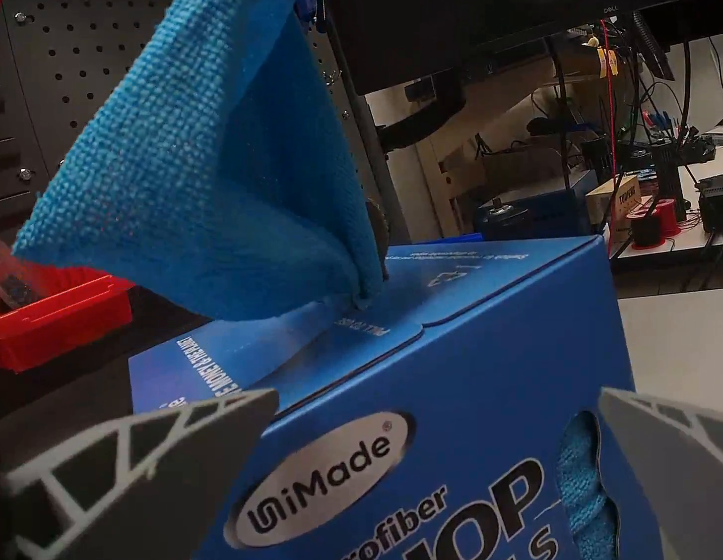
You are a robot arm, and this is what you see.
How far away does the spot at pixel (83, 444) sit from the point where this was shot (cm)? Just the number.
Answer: 7.7
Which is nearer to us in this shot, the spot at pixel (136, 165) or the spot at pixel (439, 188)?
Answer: spot at pixel (136, 165)
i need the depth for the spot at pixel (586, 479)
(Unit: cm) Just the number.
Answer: 18.1
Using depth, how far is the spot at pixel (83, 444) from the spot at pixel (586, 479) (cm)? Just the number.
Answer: 17.9
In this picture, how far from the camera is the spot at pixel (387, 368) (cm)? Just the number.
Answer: 13.9
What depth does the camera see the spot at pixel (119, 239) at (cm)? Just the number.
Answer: 12.1
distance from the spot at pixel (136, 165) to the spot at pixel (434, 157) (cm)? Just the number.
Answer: 98.7
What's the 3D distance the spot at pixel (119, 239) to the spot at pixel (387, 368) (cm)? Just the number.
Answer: 7.8
